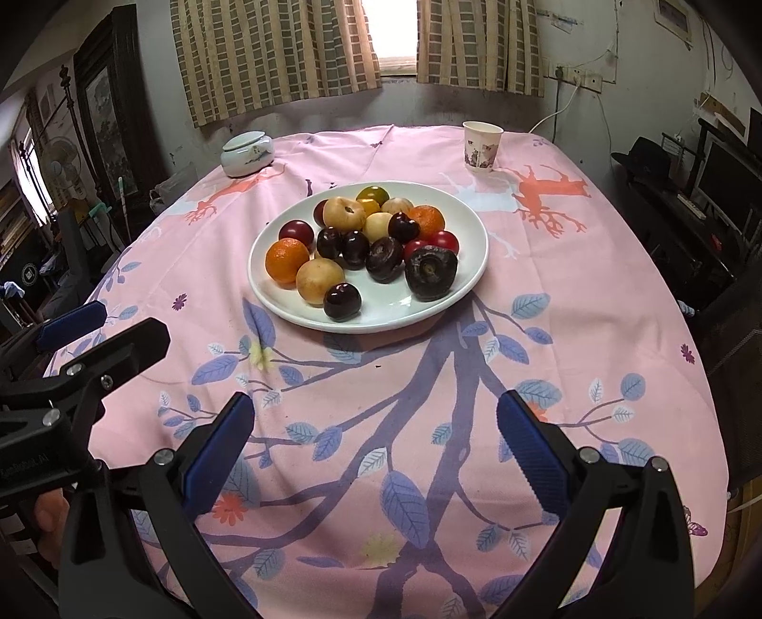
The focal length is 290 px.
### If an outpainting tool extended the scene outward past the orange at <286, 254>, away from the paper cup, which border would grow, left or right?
Left

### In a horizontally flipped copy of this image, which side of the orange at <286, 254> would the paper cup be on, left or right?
Left

